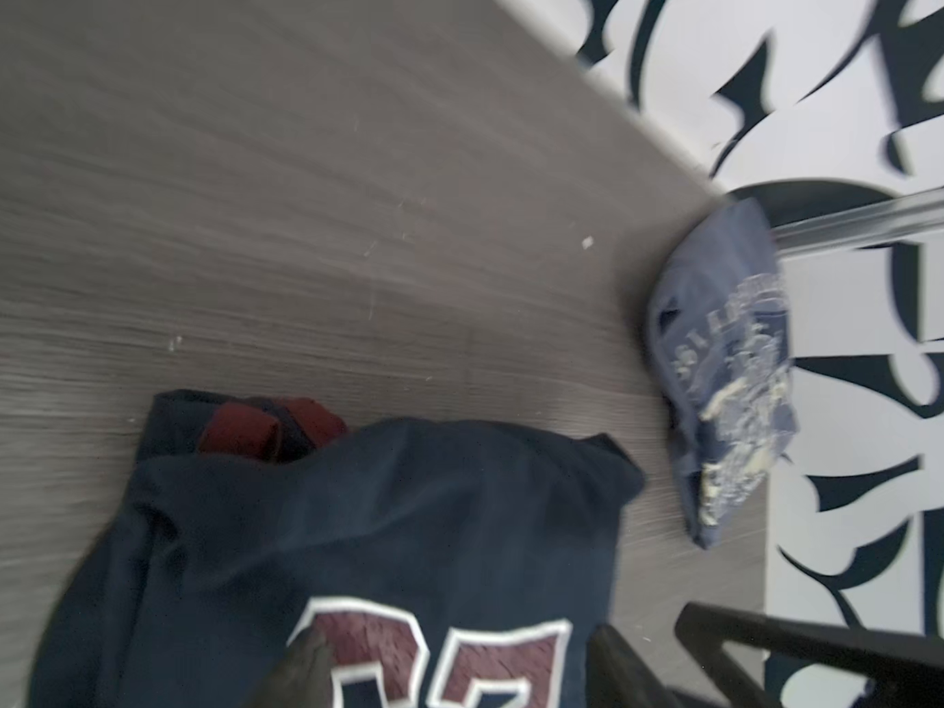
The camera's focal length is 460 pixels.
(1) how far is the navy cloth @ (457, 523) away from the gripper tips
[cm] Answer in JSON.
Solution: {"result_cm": 7.3}
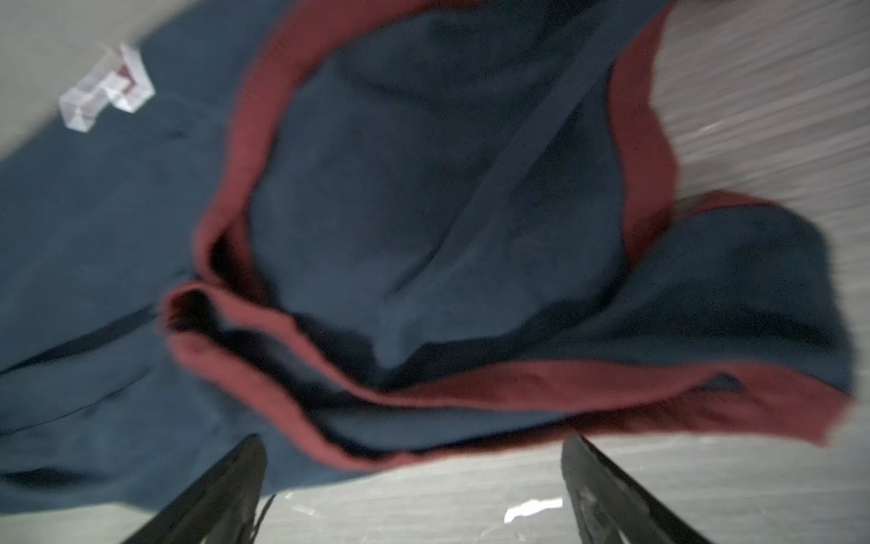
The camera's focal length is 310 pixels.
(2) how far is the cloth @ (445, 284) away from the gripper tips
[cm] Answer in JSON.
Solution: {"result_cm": 5.7}
